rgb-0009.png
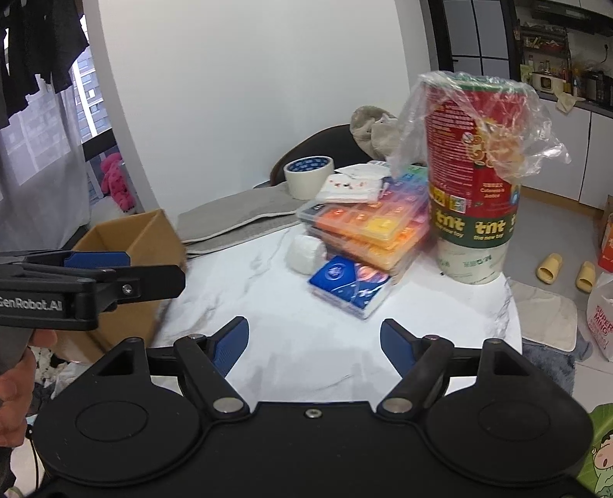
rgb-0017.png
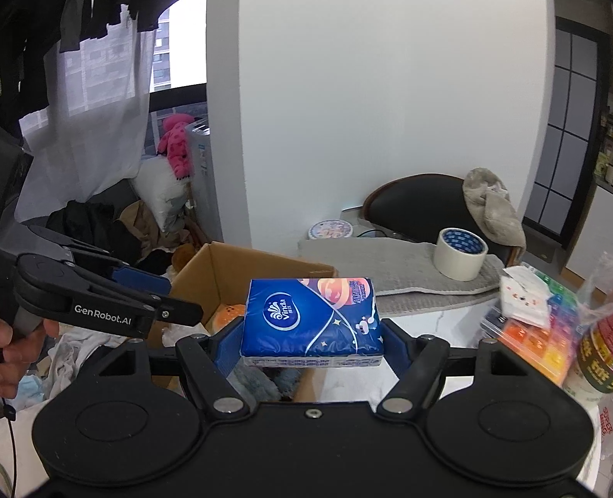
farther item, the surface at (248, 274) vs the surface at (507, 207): the surface at (507, 207)
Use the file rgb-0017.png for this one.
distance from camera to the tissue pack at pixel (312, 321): 127 millimetres
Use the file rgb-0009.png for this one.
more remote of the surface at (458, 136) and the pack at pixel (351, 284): the pack at pixel (351, 284)
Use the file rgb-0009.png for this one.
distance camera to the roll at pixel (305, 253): 318 millimetres
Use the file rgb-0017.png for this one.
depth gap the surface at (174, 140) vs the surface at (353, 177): 551 millimetres
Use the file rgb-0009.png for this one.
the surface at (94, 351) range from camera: 219 millimetres
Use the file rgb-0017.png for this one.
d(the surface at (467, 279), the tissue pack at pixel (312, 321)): 373 millimetres
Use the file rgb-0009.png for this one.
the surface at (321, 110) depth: 933 millimetres
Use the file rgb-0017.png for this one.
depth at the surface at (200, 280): 306 millimetres
